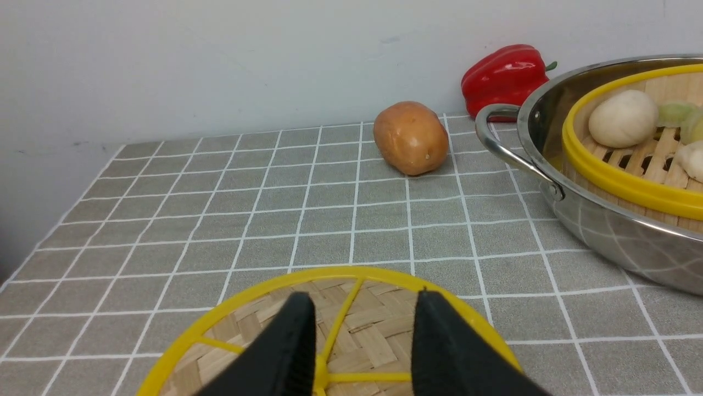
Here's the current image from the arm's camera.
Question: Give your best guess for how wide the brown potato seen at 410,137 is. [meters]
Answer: 0.060 m

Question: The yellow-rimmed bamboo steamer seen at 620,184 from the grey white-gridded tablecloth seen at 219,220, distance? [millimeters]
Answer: 315 mm

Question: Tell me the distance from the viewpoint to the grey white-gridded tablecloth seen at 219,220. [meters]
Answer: 0.443 m

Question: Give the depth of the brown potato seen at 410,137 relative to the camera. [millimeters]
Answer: 431 mm

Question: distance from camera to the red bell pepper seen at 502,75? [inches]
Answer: 19.1 in

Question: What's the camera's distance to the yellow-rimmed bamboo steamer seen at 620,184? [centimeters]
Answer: 30.0 cm

